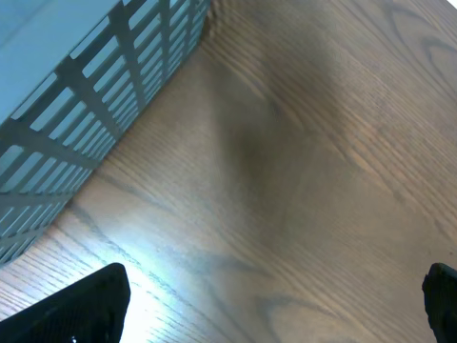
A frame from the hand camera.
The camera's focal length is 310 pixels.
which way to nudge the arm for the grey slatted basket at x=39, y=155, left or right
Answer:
left
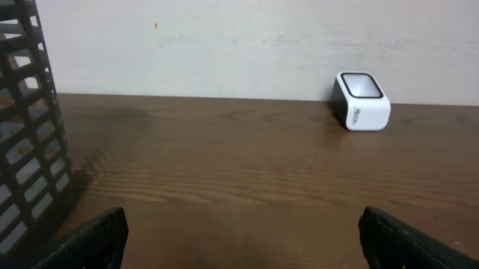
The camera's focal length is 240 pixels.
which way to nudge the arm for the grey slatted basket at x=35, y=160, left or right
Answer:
left
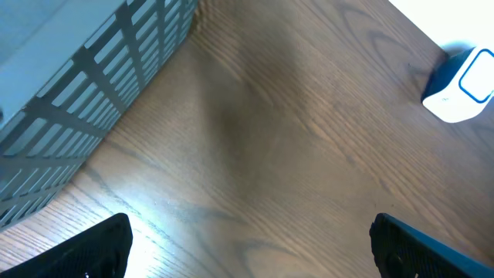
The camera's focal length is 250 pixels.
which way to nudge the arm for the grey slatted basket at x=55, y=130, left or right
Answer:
left
